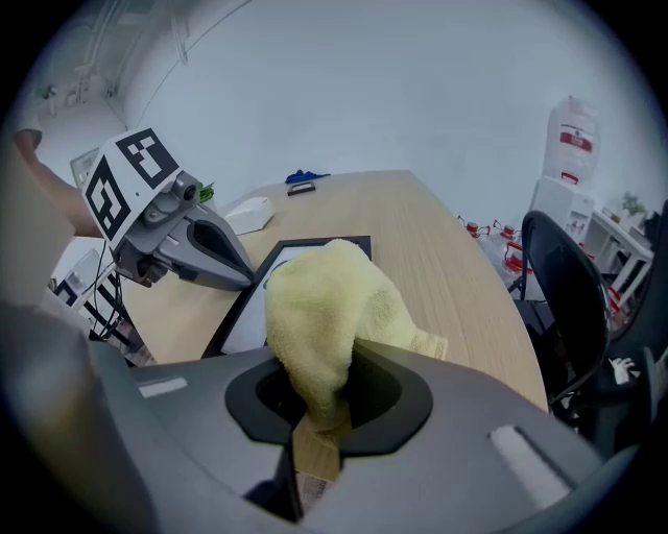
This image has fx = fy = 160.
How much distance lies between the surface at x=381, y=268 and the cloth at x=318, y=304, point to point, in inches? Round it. 5
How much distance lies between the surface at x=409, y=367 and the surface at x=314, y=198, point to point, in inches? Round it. 20
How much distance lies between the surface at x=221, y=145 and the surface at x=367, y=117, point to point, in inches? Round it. 39
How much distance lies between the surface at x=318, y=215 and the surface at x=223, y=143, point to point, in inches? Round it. 44
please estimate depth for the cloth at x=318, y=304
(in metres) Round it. 0.08
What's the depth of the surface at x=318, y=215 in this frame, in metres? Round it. 0.36
